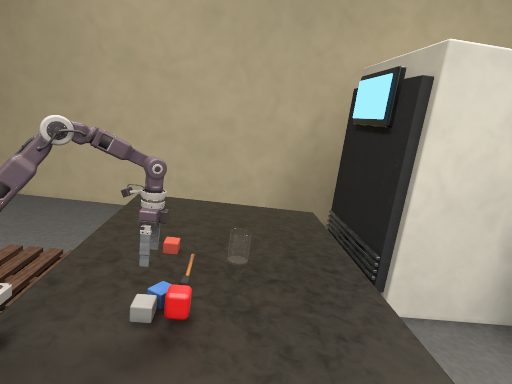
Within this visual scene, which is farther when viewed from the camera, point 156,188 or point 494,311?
point 494,311

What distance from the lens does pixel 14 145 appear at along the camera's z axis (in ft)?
15.00

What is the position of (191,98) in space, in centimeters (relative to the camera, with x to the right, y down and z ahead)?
(-88.4, -128.2, 459.8)

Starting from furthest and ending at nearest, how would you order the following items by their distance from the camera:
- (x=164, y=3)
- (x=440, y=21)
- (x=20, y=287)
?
(x=440, y=21) → (x=164, y=3) → (x=20, y=287)

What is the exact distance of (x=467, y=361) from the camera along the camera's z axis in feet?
7.84

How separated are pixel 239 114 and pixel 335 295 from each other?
3728 millimetres

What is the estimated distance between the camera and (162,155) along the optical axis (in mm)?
4745

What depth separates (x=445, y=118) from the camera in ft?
8.10

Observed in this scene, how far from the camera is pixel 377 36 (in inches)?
180.61

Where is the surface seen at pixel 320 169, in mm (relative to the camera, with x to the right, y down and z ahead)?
(953, -332, 4956)

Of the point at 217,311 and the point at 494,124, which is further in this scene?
the point at 494,124

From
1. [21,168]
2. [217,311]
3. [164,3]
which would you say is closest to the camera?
[21,168]

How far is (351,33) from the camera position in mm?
4555

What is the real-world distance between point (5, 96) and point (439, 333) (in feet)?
18.43

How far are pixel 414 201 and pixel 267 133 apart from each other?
259.0 centimetres

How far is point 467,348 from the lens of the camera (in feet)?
8.34

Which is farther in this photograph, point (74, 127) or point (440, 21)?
point (440, 21)

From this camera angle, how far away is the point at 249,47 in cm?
450.3

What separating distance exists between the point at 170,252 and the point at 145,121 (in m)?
3.57

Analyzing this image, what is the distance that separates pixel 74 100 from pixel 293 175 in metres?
3.18

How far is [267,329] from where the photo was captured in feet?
3.44

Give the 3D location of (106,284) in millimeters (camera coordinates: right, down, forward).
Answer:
(-526, 325, 1179)

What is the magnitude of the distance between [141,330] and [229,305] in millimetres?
303
